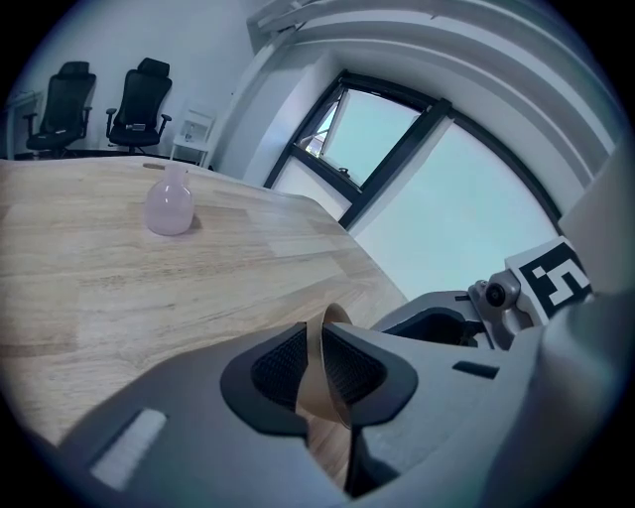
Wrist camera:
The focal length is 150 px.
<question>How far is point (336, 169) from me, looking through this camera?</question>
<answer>135.7 centimeters</answer>
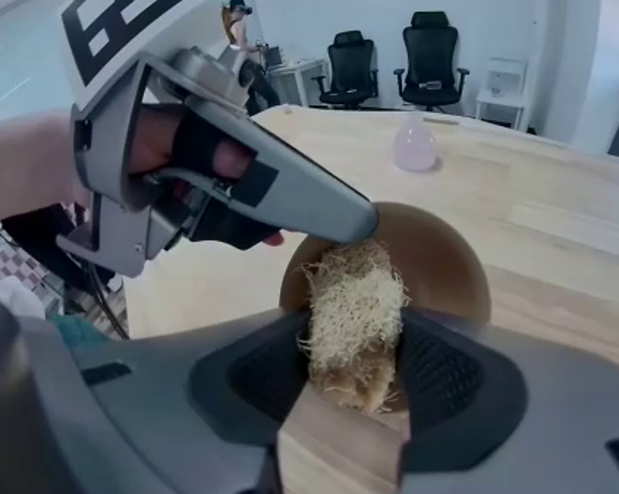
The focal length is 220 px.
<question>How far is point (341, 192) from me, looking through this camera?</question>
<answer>9.8 centimeters</answer>
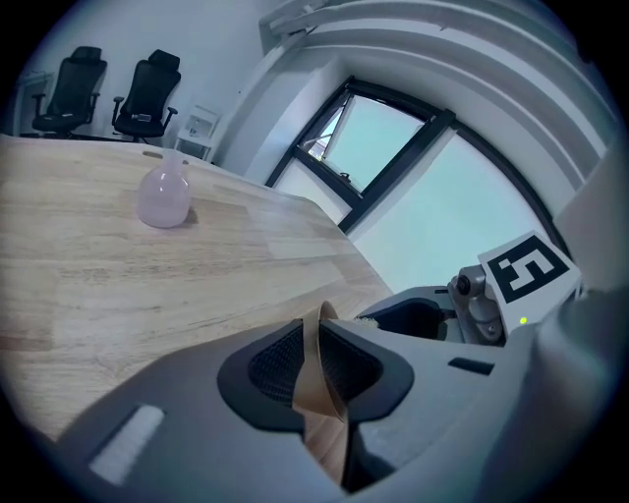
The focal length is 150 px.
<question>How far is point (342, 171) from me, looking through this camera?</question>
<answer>132.9 centimeters</answer>
